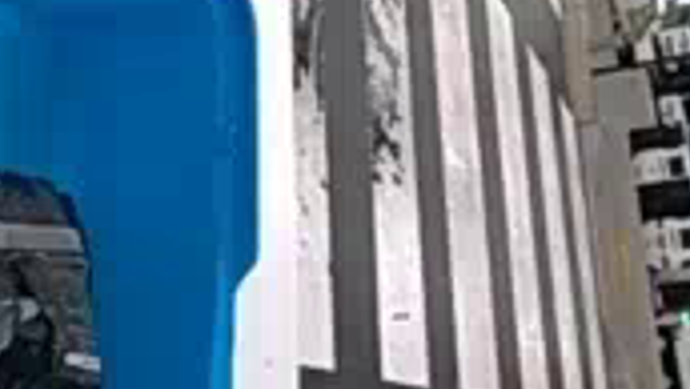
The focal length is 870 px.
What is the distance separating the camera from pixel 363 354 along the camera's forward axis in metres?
2.506

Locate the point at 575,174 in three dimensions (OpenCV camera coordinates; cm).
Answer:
(161.7, -14.3, 634.0)

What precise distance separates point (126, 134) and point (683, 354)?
9.605 metres

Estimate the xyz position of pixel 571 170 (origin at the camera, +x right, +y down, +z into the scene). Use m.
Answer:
(1.570, -0.169, 6.265)

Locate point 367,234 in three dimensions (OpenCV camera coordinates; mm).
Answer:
(59, 122, 2661)

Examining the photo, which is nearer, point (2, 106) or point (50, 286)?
point (50, 286)

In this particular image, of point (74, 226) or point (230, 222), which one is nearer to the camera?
point (74, 226)

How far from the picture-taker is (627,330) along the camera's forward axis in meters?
7.258

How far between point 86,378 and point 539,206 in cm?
489.1

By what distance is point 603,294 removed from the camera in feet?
21.708

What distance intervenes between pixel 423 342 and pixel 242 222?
2.724 metres

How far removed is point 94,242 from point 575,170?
20.663 feet

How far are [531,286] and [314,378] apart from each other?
257.8cm

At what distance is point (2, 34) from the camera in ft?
1.057

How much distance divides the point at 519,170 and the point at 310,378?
9.217 ft

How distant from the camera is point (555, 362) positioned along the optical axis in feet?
15.650

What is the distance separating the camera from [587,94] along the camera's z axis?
6996 mm

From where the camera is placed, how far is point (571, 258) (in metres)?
5.726

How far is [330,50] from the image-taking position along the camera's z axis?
2.630 metres

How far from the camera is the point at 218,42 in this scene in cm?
34.2
